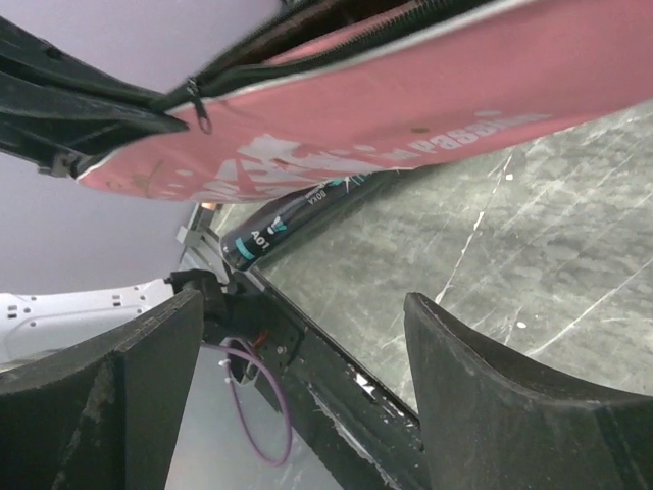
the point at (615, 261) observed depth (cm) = 35.7
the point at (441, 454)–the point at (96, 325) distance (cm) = 49.5
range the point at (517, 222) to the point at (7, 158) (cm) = 70.0
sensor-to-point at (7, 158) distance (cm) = 64.3
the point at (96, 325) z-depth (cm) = 50.2
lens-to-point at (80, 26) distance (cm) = 63.4
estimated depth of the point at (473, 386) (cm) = 8.2
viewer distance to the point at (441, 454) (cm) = 10.4
